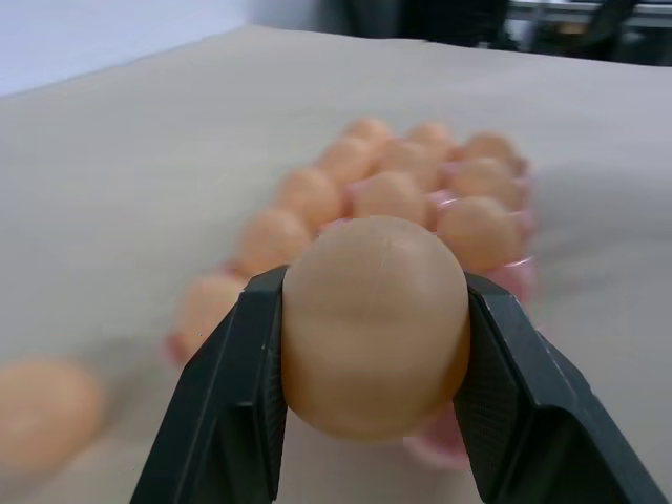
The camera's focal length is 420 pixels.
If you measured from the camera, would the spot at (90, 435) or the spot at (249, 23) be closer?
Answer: spot at (90, 435)
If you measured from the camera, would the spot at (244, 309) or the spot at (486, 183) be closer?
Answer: spot at (244, 309)
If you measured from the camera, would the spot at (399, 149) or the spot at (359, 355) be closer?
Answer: spot at (359, 355)
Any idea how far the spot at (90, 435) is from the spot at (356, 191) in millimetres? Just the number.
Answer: 167
